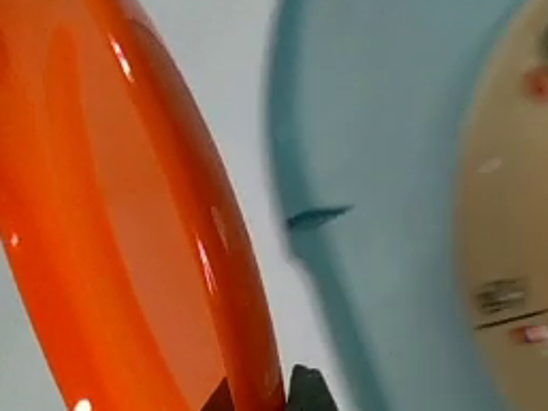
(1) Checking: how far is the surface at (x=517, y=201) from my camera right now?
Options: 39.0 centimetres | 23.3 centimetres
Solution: 23.3 centimetres
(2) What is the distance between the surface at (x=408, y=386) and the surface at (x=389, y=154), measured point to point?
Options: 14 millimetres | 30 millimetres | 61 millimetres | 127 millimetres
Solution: 127 millimetres
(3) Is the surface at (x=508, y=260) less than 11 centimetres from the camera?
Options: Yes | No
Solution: No
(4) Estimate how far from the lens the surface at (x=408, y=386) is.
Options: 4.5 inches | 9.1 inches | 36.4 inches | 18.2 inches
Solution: 9.1 inches
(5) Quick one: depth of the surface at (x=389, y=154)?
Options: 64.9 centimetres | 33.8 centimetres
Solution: 33.8 centimetres
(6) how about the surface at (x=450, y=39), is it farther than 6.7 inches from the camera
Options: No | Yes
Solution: Yes
